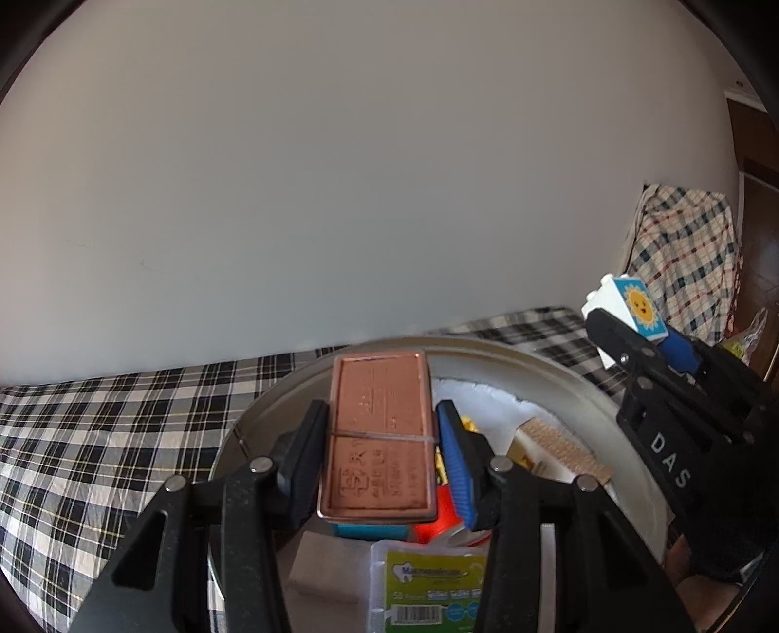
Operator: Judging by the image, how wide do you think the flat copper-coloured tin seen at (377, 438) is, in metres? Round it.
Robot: I'd estimate 0.04 m.
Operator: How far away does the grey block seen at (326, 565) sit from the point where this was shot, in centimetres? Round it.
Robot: Close to 11 cm.
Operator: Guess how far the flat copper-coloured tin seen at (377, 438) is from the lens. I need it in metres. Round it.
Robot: That's 0.10 m.
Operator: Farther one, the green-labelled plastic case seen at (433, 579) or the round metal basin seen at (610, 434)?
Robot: It's the round metal basin.
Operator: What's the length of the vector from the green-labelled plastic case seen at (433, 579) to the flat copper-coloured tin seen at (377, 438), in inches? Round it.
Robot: Roughly 3 in in a straight line.
